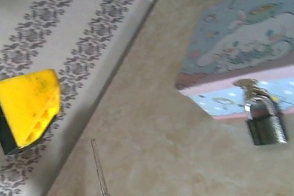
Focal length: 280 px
> The pale blue tin near x=262, y=42 is how far from the small silver padlock near x=266, y=123?
3.0 inches.
> Please tell me how long the small silver padlock near x=266, y=123 is.
2.6 inches.
> What depth does the camera see the small silver padlock near x=266, y=123 at?
10.8 inches.
> Checking: how far is the pale blue tin near x=262, y=42 from my camera right now?
10.3 inches.
